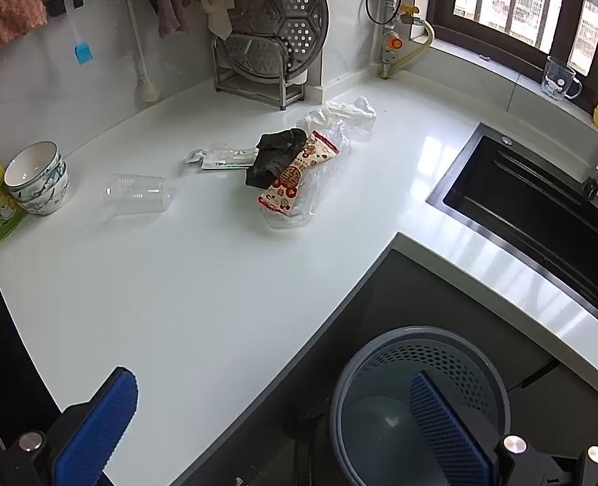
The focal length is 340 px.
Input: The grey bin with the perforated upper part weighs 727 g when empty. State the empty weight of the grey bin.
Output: 727 g
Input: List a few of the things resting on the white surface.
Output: stacked bowls, clear plastic cup, crumpled wrappers
Input: Which one is more in the foreground, the red-and-white snack wrapper at 299,171 or the small flat packet at 218,159?
Output: The red-and-white snack wrapper is in front.
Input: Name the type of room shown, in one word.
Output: kitchen
Input: Checking: how far is the white counter at 175,292 from my camera right now? A rough figure will do.
Output: I'd say 41 centimetres.
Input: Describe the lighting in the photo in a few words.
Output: bright, with window reflections
